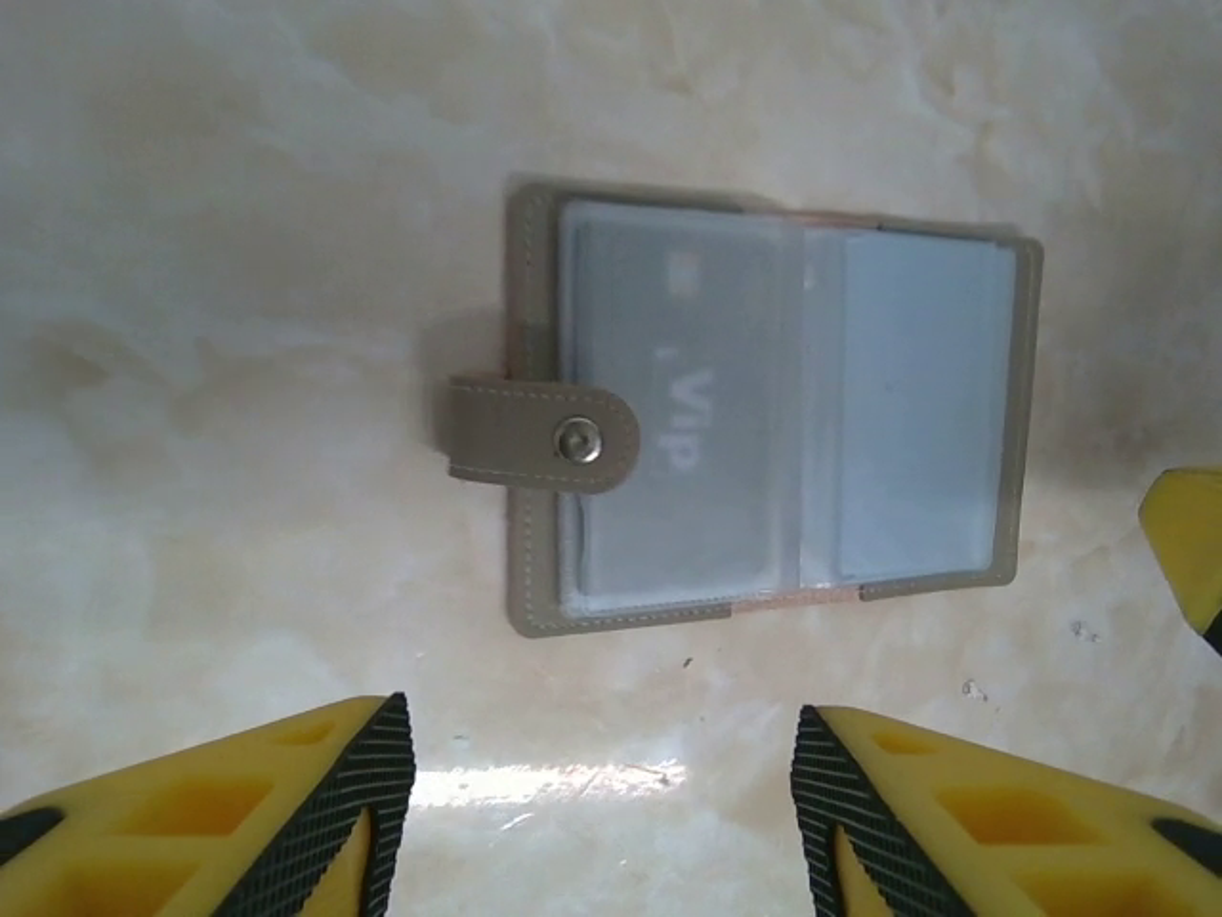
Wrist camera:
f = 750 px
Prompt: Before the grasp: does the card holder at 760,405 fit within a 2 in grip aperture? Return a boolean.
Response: False

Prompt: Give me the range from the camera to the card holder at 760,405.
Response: 0.192 m.

